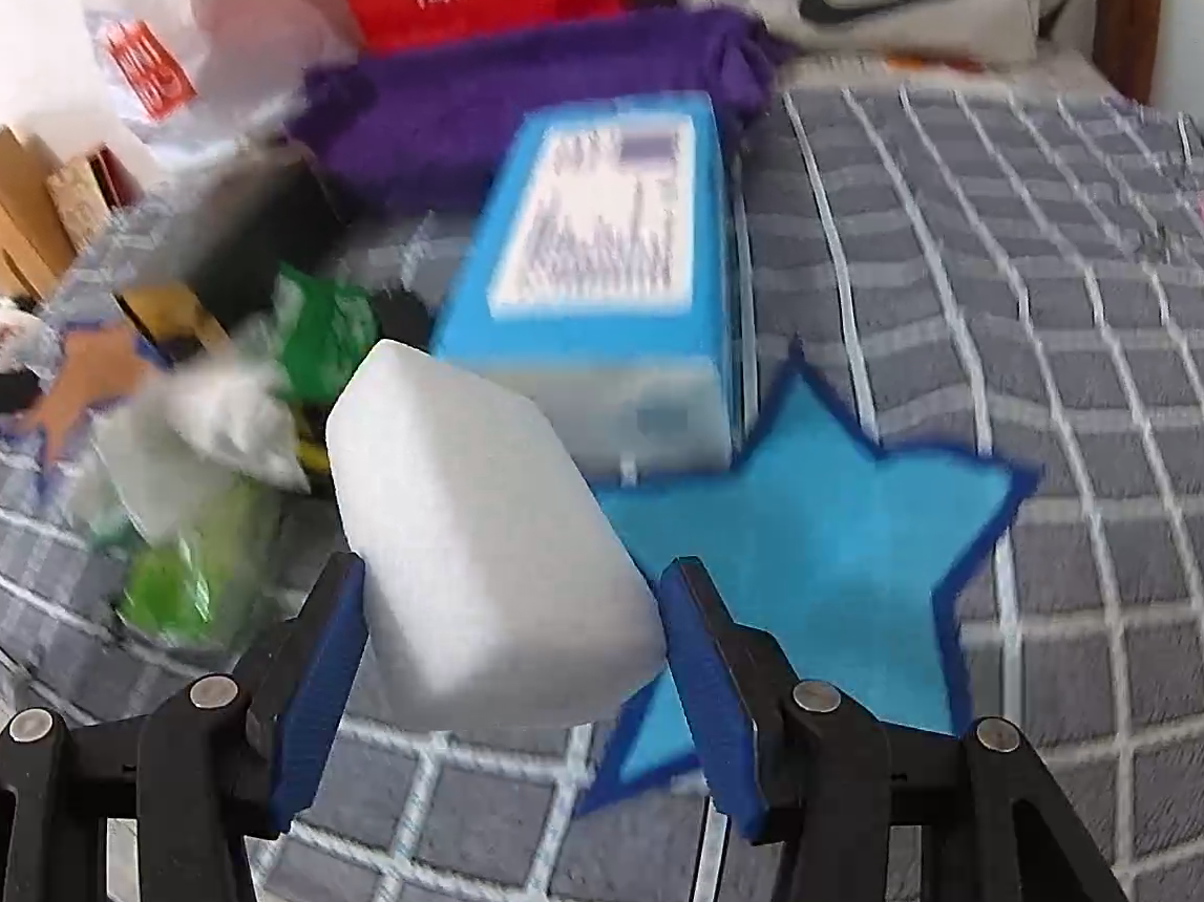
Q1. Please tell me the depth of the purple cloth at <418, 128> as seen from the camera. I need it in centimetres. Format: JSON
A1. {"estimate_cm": 44.1}

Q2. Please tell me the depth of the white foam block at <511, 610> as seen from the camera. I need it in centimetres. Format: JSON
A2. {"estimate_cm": 9.7}

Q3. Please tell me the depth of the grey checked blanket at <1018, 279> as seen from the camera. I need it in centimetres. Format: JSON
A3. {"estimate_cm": 21.0}

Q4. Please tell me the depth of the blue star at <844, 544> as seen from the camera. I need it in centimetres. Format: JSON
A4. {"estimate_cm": 17.3}

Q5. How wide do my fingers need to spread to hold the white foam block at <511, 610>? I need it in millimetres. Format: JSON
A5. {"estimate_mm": 47}

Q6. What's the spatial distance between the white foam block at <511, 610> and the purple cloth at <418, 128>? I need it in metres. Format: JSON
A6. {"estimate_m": 0.422}

